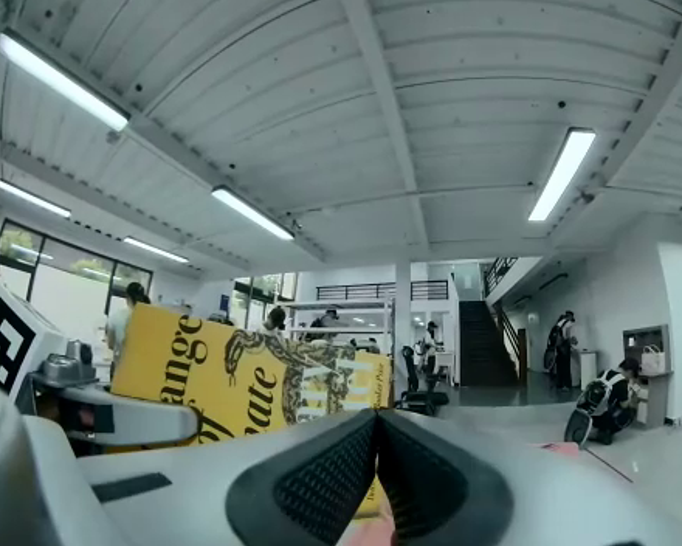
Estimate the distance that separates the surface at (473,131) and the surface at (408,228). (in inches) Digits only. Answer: 68.0
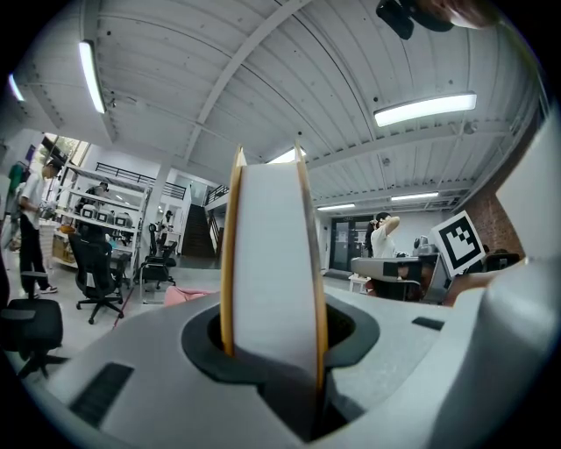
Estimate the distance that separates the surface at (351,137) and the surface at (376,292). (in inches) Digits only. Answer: 92.3
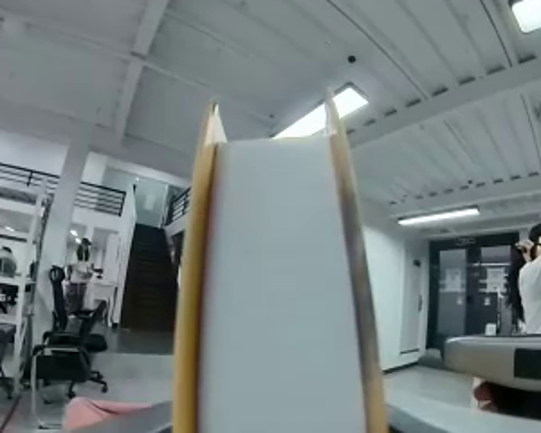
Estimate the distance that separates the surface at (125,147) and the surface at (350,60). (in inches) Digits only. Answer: 102.4
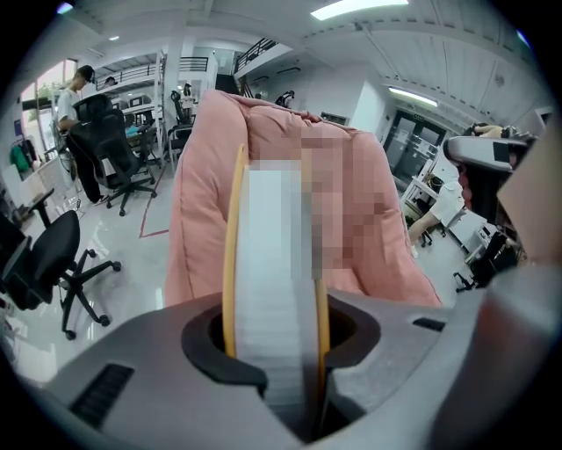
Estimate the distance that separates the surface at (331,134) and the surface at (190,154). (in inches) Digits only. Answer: 16.2
